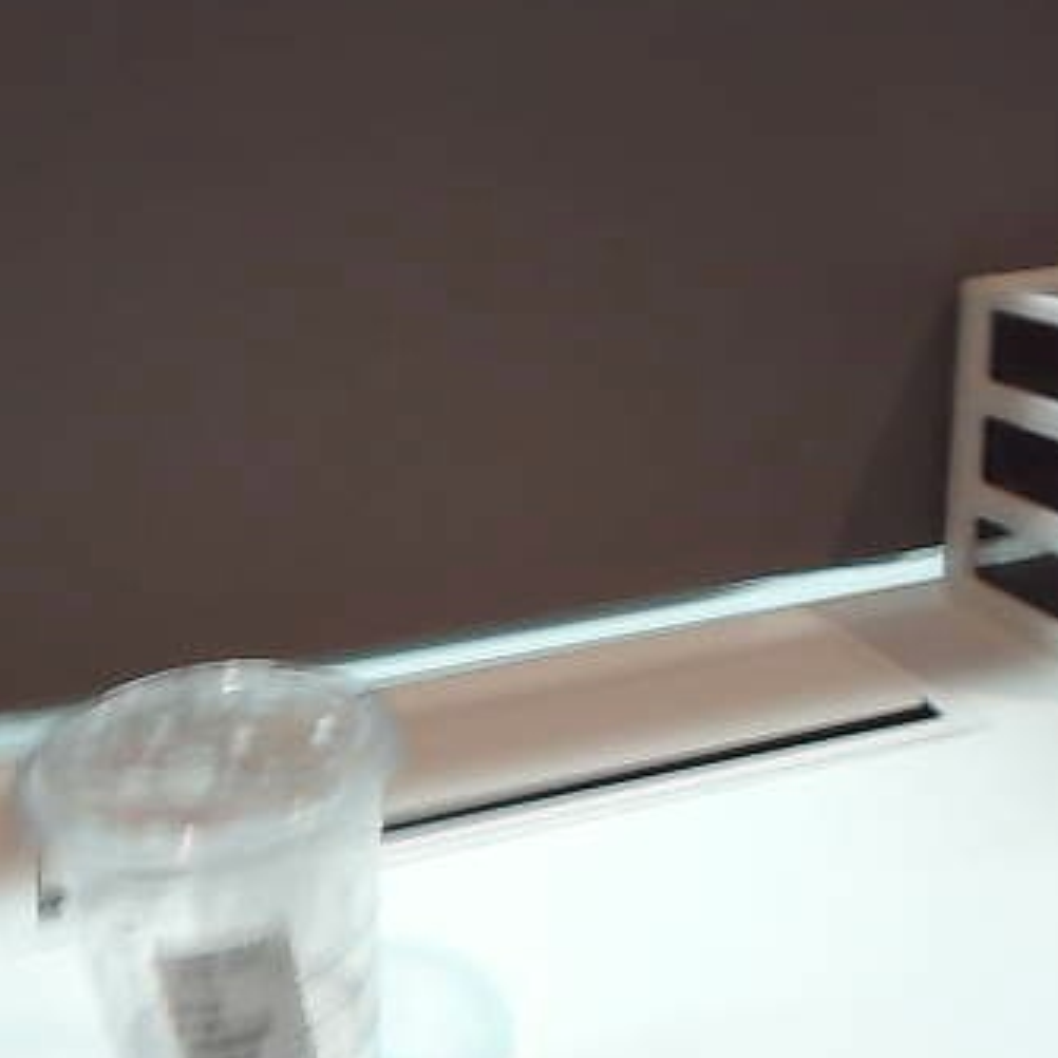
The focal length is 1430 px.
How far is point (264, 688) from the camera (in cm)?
38.1
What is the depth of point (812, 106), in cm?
62.3
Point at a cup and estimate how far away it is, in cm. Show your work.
Pixel: (216, 926)
Opposite edges: (77, 929), (375, 929)
Size in the image = 375 - 77 = 298 px
True size: about 7.2 cm
Distance from the camera = focal length * true size / size in the image = 1430 * 7.2 / 298 = 34.6 cm
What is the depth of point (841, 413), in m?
0.686
